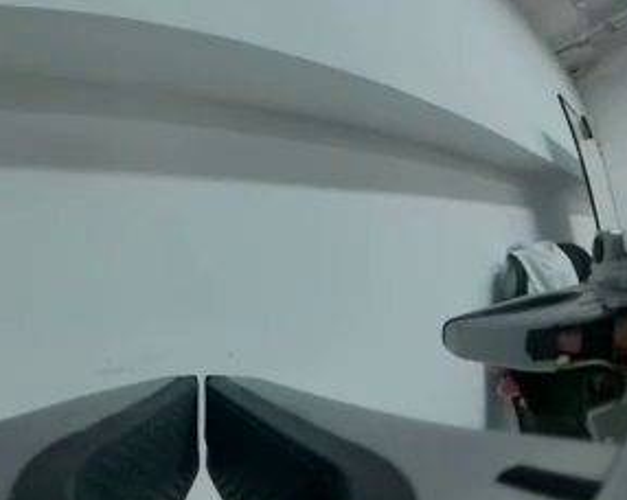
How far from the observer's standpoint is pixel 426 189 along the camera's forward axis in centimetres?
96.0

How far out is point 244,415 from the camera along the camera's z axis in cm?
9.0

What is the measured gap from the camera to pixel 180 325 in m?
0.462

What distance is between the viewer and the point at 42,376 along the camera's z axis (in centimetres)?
32.5

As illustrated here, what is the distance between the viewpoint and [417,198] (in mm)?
920

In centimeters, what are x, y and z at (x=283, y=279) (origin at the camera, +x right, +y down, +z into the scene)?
(-5.1, 5.3, 59.5)

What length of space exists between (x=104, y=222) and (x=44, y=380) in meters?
0.239

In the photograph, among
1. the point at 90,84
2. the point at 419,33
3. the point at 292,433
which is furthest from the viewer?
the point at 419,33

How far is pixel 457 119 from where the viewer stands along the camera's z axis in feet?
2.730

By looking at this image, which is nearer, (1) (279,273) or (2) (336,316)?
(1) (279,273)

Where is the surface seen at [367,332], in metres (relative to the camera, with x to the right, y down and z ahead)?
(0.112, 0.167, 0.708)

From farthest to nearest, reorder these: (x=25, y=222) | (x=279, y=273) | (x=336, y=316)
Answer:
(x=336, y=316), (x=279, y=273), (x=25, y=222)

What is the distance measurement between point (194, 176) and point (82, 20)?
0.969 feet

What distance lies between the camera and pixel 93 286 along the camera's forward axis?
38.5 centimetres

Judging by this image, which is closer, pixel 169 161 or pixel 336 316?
pixel 169 161

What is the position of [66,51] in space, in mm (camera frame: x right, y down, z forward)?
(-320, -275, 314)

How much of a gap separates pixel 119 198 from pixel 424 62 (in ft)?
2.409

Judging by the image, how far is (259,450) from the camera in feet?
0.279

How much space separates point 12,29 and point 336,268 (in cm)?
67.3

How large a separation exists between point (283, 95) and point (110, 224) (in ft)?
1.295

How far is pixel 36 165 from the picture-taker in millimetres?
345

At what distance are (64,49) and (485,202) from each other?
51.93 inches

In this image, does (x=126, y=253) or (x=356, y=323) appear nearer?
(x=126, y=253)
